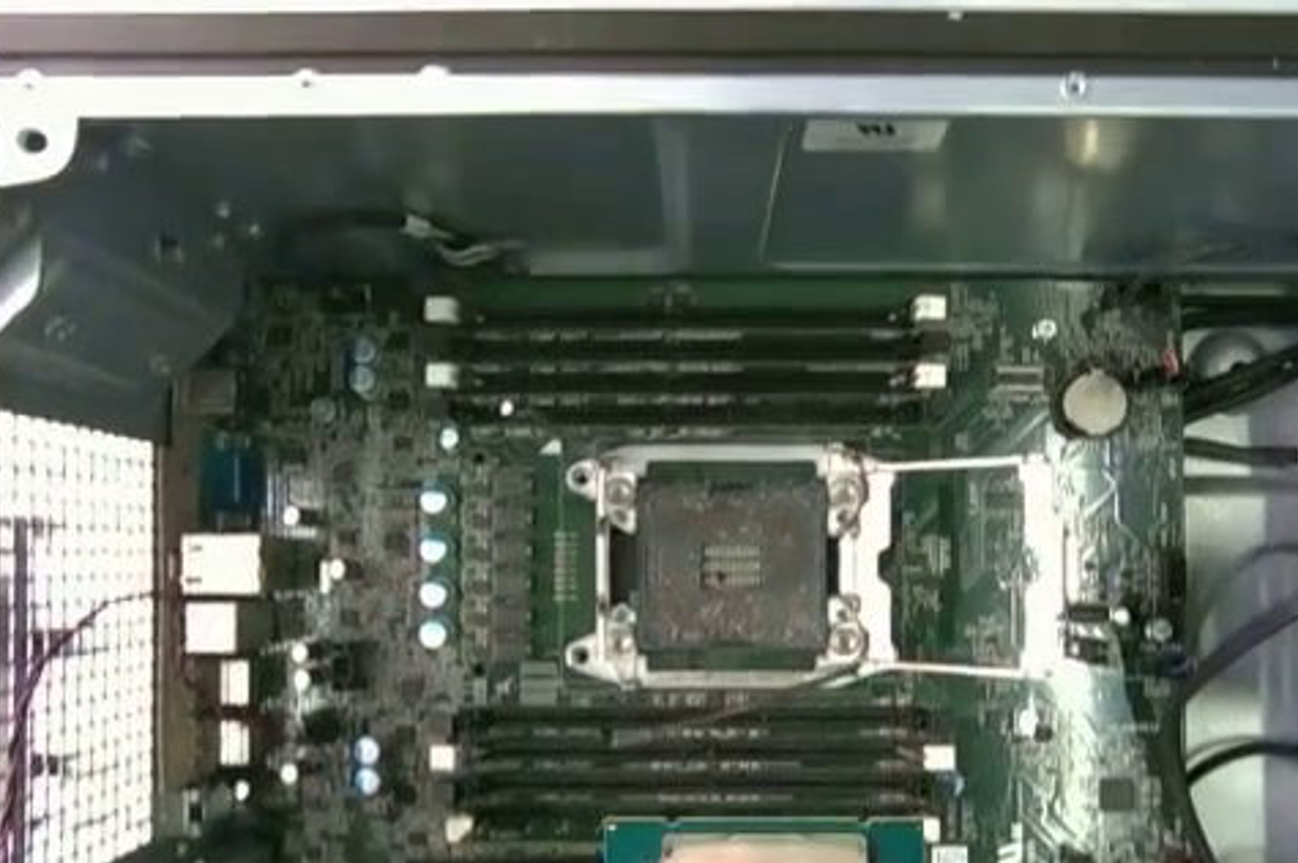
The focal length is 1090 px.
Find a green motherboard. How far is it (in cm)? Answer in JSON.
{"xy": [441, 430], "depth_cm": 34.0}
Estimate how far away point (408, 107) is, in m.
0.194
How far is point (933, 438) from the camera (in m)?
0.343
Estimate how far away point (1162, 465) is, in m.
0.344
